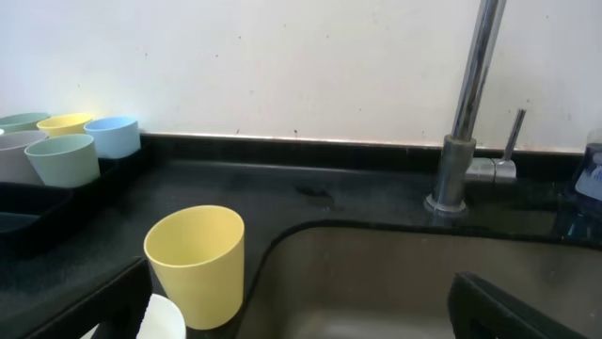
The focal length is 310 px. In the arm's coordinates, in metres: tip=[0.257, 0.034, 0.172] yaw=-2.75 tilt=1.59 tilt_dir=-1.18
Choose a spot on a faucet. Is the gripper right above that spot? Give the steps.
Faucet: at (469, 103)
Where the gripper would land: below the image
Offset right in the image ≈ 0.196 m
Offset up in the image ≈ 0.293 m
Image right, in the arm's axes = (cos(yaw), sin(yaw)) = (cos(-2.75), sin(-2.75)) = (-0.924, -0.382)
Image up, in the arm's axes = (-sin(yaw), cos(yaw)) = (0.382, -0.924)
Move = offset right * image right + offset up * image up = 0.196 * (-0.924, -0.382) + 0.293 * (0.382, -0.924) = (-0.069, -0.346) m
New position = tip + move = (0.257, 0.034) + (-0.069, -0.346) = (0.188, -0.312) m
Length of the move = sqrt((-0.069)^2 + (-0.346)^2) = 0.353 m
Lined up (within 0.02 m)? 0.353 >= 0.02, so no
